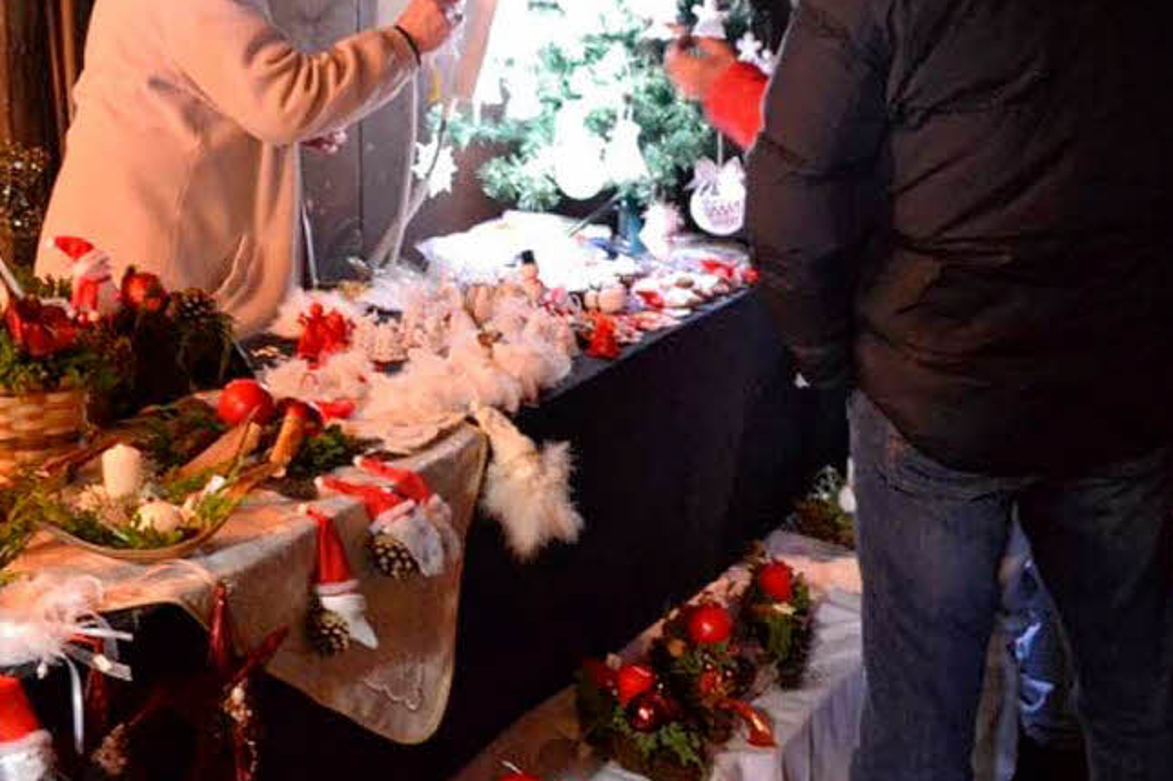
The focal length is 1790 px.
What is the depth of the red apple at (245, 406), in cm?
236.1
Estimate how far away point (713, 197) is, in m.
3.920
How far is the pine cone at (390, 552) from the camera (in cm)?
223.4
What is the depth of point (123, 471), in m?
2.129
